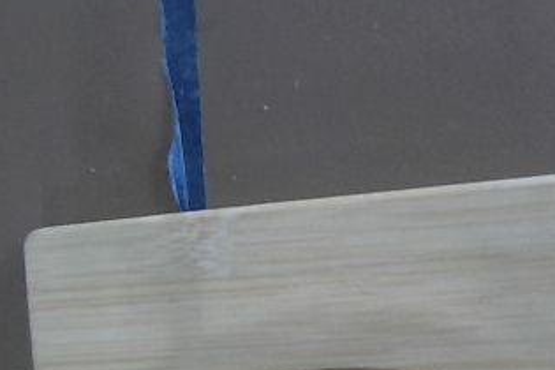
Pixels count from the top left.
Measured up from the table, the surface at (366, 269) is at 0.018 meters.
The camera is 0.210 meters above the table.
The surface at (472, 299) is 0.017 meters above the table.
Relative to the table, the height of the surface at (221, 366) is 0.018 meters.
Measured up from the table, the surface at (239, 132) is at 0.000 meters.
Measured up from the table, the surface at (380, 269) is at 0.018 meters.
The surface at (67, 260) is 0.018 meters above the table.
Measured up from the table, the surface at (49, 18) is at 0.000 meters.
